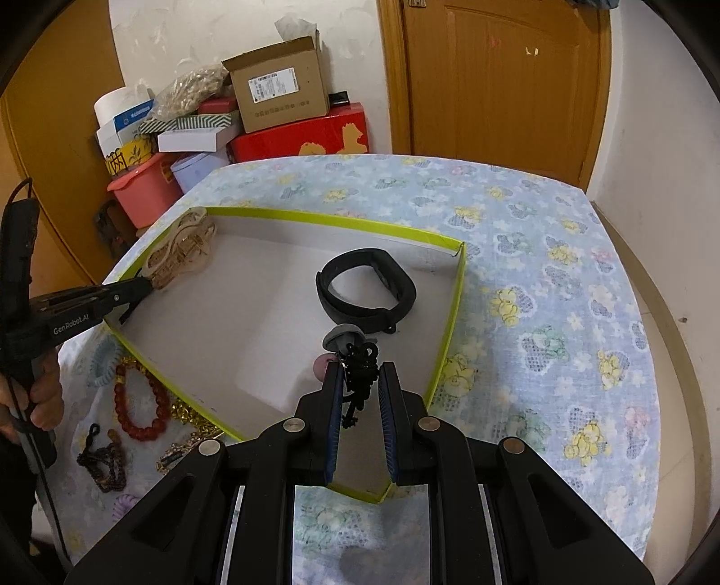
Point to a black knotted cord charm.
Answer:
(360, 365)

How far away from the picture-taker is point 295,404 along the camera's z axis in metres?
0.141

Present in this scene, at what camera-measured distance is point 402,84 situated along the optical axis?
654 millimetres

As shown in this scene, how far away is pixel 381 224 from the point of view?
0.594 ft

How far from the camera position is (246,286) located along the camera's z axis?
20.3cm

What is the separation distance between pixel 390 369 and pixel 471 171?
0.283 meters

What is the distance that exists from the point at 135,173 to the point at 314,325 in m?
0.822

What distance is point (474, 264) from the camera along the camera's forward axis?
19.2 centimetres

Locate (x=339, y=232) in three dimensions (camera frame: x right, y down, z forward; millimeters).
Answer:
(-14, -51, 200)

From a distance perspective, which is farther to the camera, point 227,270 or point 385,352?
point 227,270

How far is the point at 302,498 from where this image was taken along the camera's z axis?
0.358 feet

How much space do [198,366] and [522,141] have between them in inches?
43.96

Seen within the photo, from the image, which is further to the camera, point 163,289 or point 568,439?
point 163,289

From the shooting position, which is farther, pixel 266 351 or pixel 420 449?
pixel 266 351

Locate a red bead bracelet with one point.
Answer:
[140,401]

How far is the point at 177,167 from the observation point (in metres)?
0.597

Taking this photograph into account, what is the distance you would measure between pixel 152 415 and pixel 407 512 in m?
0.171

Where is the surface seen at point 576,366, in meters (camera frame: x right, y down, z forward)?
(0.136, 0.040, 0.129)

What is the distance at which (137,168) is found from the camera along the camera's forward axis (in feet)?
1.821
